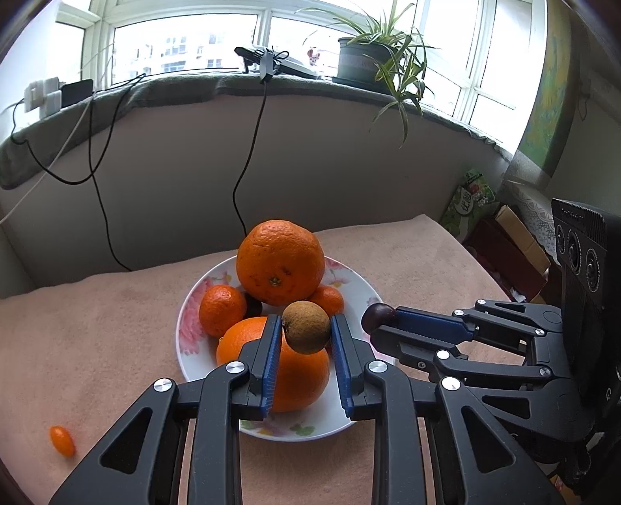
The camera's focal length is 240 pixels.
1. Need depth of the big orange located at column 280, row 267 from the camera.
about 17.7 cm
2. How far into the scene is point column 323, row 403, counting from the camera?
about 15.4 cm
3. I need to know: is the floral plate located at column 352, row 284 over 50 cm from the camera? Reply YES or NO.
NO
4. Now determine: point column 365, row 102 or point column 448, row 228, which is farther from the camera?
point column 448, row 228
5. Which one is farther, camera-wise: point column 453, row 126 or point column 157, row 169?
point column 453, row 126
6. Work out how much farther point column 502, row 255 lies from the camera than point column 402, row 222 does.
about 21.3 cm
7. What is the direct line distance between the floral plate located at column 352, row 284 and the big orange located at column 280, row 267?
about 8.6 cm
